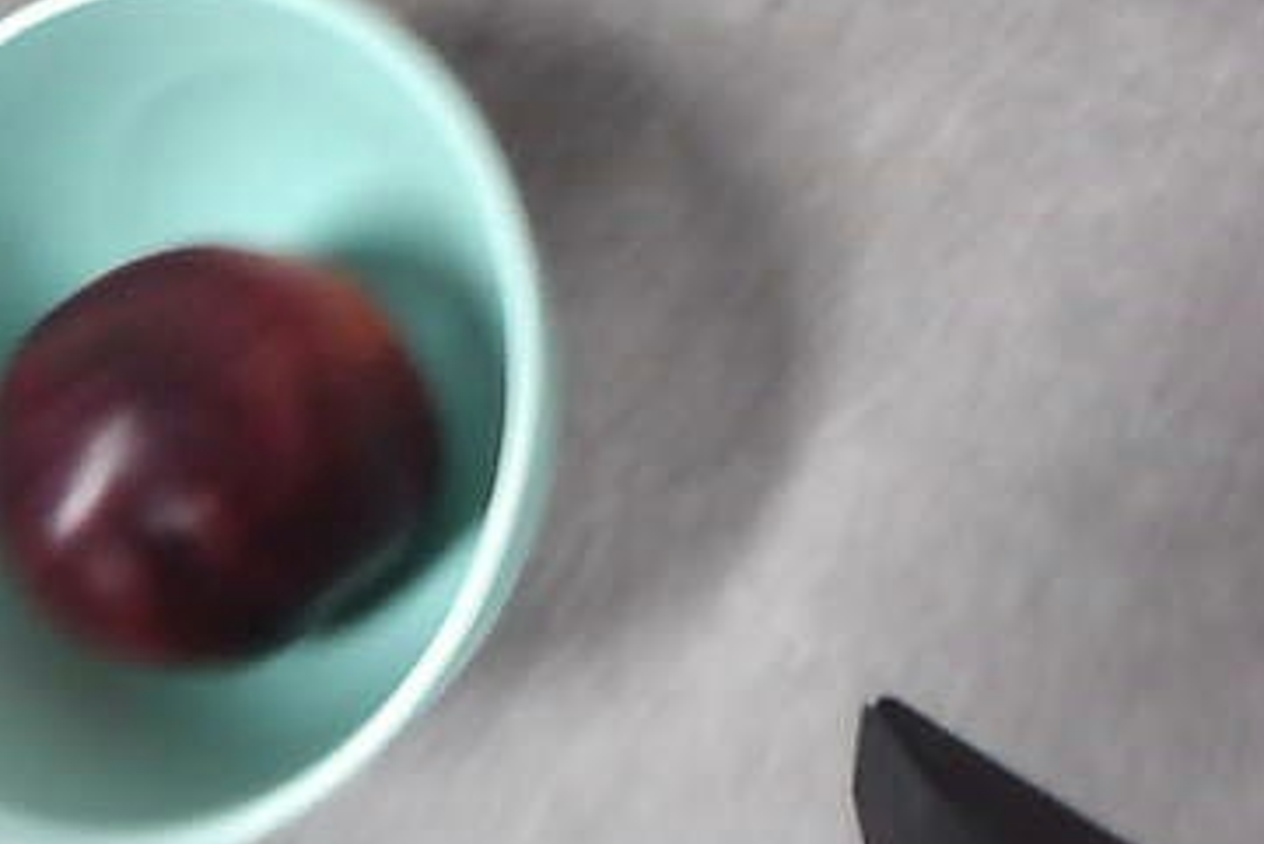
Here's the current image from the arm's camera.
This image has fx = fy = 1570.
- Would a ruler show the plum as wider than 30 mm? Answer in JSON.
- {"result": true}
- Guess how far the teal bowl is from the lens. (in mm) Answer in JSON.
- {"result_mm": 250}
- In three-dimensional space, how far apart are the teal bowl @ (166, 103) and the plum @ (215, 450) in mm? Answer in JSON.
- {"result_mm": 70}
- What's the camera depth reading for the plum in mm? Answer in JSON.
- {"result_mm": 206}
